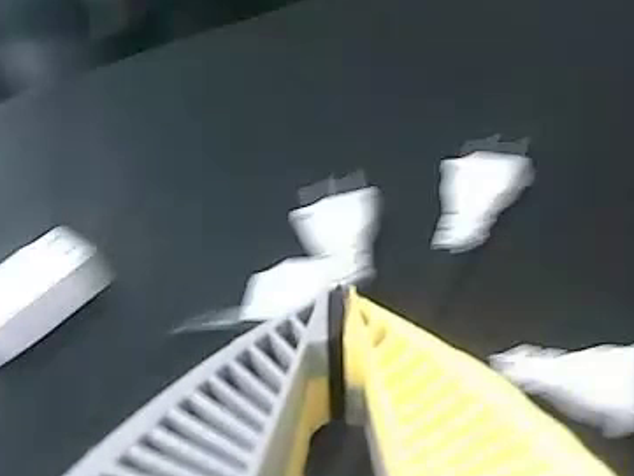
pixel x=331, y=260 camera depth - 307mm
lens-to-pixel x=529, y=46 distance - 370mm
pixel x=429, y=331 → pixel x=489, y=136 length - 102mm
